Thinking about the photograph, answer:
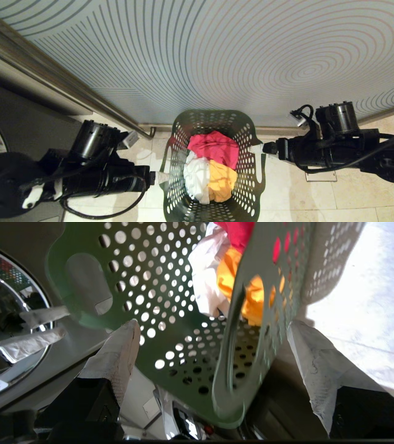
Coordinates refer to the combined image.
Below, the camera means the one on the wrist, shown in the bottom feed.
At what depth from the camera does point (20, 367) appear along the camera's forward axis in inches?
28.62

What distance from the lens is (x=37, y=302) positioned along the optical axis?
0.691 meters

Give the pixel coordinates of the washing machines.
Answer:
(21, 323)
